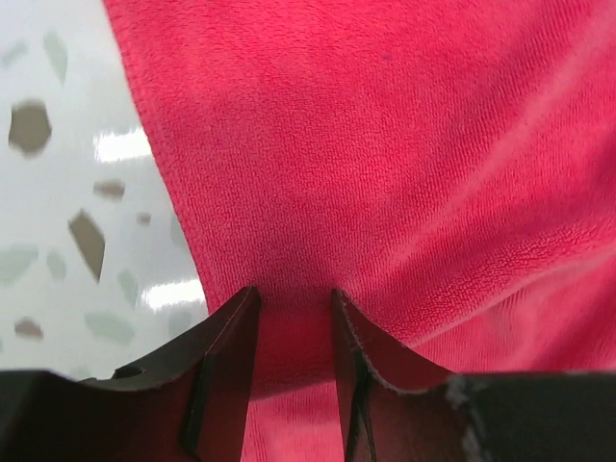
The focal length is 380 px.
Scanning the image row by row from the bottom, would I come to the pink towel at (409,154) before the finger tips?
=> no
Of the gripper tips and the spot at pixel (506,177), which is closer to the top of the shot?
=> the spot at pixel (506,177)
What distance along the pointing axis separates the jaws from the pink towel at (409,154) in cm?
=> 3.1
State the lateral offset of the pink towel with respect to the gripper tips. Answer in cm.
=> right 4.3
